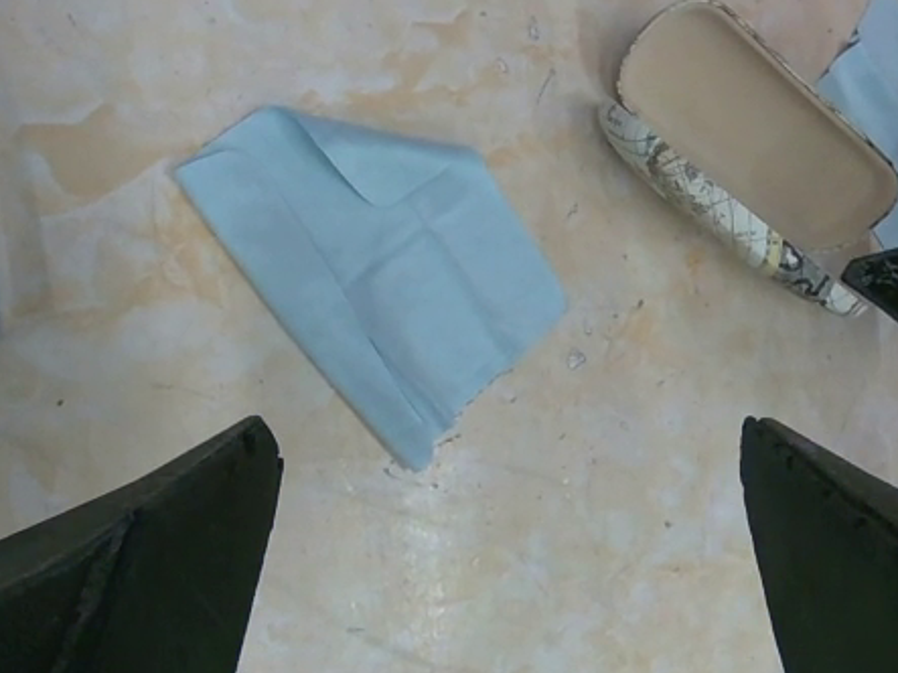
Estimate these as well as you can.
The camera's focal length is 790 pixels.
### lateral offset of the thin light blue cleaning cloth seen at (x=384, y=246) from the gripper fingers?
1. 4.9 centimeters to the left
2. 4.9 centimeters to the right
1

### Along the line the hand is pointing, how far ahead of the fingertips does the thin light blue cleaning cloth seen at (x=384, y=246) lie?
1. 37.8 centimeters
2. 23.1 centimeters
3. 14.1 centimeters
3

